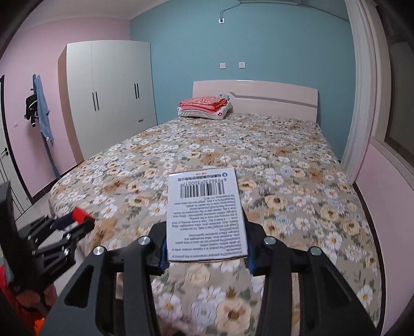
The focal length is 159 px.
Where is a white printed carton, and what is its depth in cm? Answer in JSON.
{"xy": [205, 212], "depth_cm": 8.7}
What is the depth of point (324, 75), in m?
1.275
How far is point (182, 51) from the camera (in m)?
1.897
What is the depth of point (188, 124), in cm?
166.2
